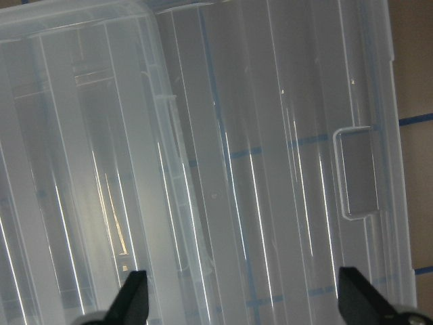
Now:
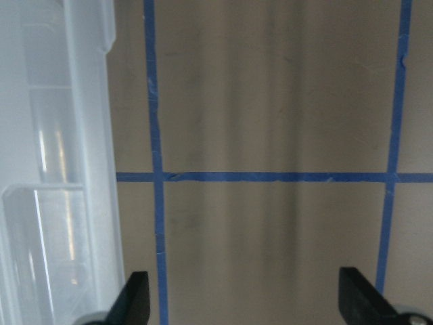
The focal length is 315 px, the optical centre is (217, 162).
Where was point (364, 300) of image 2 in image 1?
on the gripper
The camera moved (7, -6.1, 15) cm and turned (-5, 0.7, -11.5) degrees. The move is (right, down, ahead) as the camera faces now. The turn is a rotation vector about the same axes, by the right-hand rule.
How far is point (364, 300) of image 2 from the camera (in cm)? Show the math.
Match in image 1: it moves with the camera, so can't triangulate
Depth by eye ≈ 11.7 cm
